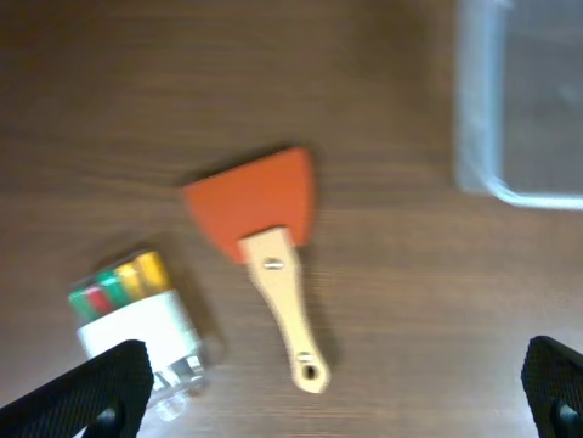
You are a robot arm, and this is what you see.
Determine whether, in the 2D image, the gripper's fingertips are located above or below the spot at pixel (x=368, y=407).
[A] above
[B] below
[A] above

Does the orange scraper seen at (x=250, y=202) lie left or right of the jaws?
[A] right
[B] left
[B] left

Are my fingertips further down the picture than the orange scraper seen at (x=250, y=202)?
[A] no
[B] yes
[B] yes

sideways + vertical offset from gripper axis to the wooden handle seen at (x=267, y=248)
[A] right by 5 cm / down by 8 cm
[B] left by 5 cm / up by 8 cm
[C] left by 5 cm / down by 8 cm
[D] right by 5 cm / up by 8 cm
[C] left by 5 cm / down by 8 cm

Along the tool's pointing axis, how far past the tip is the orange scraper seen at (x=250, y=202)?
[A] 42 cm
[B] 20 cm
[B] 20 cm

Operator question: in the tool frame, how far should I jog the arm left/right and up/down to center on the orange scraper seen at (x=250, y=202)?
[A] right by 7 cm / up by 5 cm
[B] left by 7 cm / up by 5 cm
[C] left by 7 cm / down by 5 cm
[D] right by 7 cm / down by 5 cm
[C] left by 7 cm / down by 5 cm

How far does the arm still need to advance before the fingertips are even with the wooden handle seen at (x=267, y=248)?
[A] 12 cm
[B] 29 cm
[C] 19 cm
[C] 19 cm

